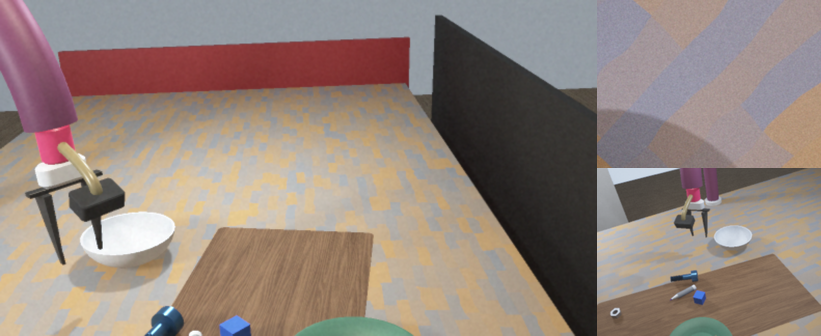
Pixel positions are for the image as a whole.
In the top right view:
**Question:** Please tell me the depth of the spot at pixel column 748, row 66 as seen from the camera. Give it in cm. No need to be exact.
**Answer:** 18 cm

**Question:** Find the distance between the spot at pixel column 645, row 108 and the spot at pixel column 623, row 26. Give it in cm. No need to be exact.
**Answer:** 4 cm

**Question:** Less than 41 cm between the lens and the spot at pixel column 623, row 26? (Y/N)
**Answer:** Y

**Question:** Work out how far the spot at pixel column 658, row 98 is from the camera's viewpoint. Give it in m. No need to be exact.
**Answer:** 0.19 m

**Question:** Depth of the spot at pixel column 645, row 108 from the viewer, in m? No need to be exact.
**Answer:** 0.19 m

